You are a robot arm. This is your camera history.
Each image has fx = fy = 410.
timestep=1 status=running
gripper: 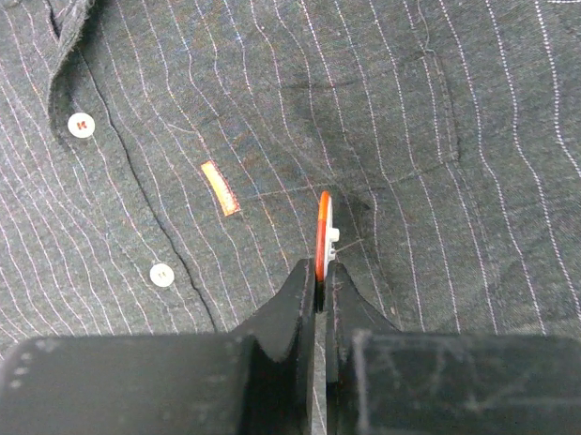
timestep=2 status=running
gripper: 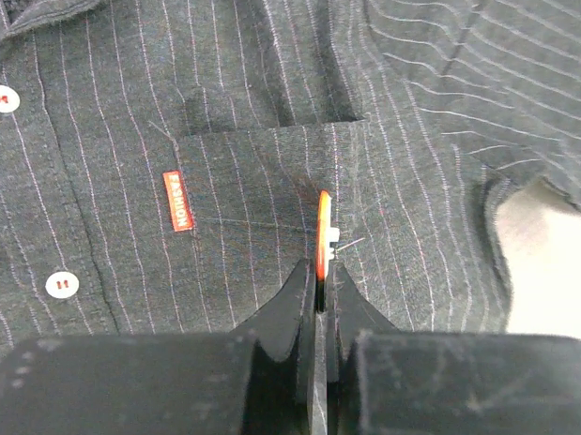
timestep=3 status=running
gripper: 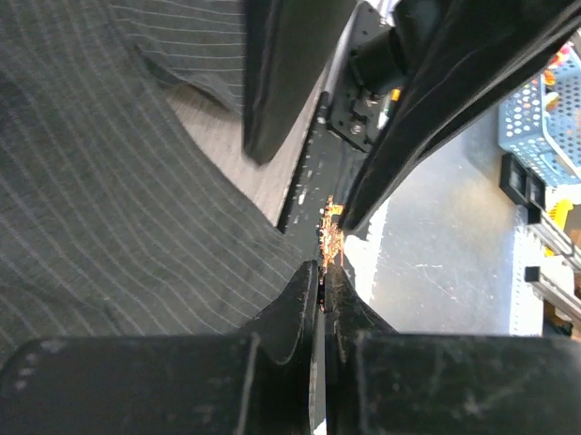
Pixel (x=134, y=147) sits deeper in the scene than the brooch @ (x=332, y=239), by 17.1 centimeters.
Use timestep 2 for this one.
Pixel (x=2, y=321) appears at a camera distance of 18.7 centimeters.
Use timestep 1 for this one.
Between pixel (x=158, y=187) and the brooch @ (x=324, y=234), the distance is 10.1 centimeters.
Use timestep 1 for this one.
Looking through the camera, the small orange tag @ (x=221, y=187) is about 18.1 centimeters away.
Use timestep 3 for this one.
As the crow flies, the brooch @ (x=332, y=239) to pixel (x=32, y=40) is 22.0 centimeters.
